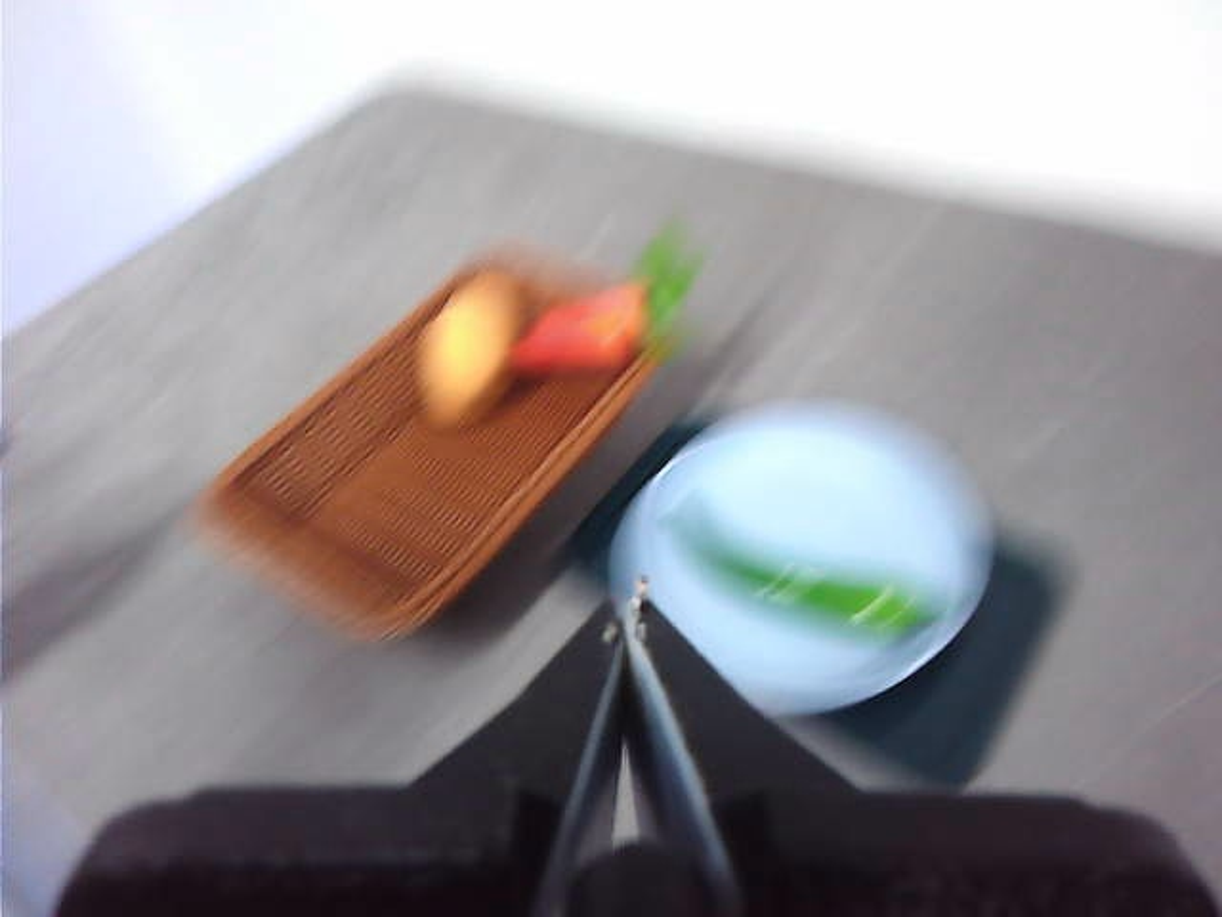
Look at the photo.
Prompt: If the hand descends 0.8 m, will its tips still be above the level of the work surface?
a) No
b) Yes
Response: a)

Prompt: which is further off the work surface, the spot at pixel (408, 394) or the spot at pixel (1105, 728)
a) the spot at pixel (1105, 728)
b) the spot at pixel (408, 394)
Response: b)

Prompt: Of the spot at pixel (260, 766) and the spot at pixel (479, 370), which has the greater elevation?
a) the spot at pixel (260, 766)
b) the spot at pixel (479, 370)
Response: b)

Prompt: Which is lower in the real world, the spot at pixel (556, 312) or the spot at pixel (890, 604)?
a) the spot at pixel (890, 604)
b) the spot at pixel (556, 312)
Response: a)

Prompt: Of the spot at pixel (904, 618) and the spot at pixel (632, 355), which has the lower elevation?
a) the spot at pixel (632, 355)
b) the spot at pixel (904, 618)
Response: b)

